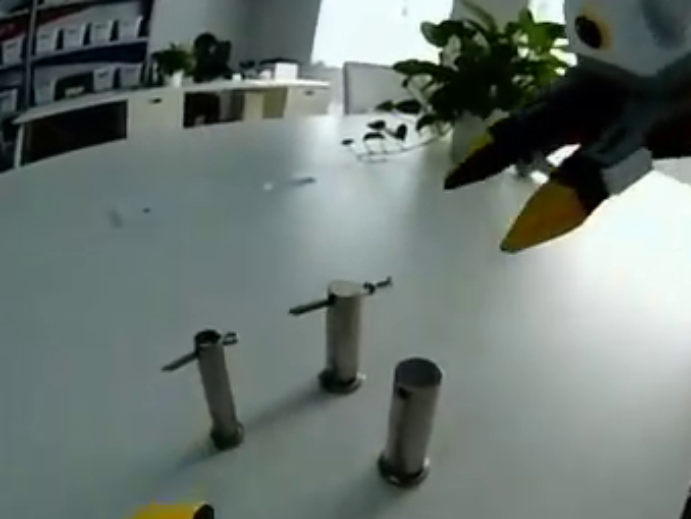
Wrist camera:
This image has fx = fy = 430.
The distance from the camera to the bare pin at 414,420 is 170mm.
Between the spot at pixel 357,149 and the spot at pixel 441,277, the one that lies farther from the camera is the spot at pixel 357,149.
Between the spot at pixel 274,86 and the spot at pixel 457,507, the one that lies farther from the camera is the spot at pixel 274,86.
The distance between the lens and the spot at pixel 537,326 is 323mm.
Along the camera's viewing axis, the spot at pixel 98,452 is 191mm out.
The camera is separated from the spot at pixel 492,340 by 302mm.
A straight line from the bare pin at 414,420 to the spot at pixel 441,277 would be 232mm long.
